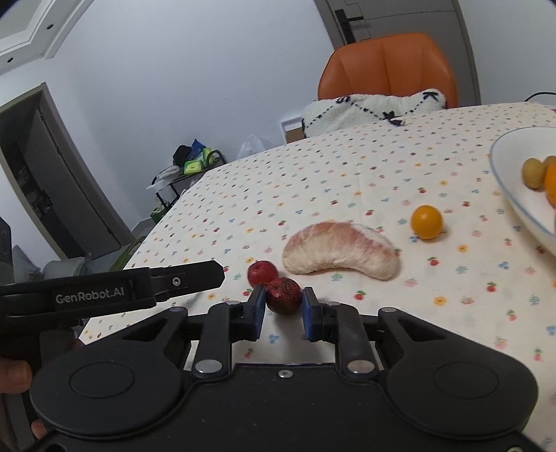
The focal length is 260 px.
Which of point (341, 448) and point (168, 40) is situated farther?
point (168, 40)

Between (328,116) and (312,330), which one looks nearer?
(312,330)

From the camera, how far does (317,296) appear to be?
17.7cm

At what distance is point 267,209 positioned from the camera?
30.2cm

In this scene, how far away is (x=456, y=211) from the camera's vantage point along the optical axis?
182mm

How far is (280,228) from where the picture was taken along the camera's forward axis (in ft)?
0.857

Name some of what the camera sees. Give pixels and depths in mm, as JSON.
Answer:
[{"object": "dark red fruit", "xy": [283, 296], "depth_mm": 136}, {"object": "bowl", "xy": [504, 181], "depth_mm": 134}, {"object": "desk", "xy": [348, 167], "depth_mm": 311}]

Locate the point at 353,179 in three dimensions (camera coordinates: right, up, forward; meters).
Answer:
(0.076, 0.057, 0.284)

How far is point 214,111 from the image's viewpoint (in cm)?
167.5

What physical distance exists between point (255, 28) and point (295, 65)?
0.367m

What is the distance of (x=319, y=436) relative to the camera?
1.43 inches

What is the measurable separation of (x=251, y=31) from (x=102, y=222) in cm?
231.8

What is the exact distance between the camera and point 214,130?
1.772 metres

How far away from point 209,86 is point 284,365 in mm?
1897

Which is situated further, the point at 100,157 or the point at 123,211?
the point at 123,211

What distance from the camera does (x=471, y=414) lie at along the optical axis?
0.032m

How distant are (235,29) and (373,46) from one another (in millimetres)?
1069

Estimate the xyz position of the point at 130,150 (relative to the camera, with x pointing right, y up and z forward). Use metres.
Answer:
(-1.426, 0.727, 2.002)
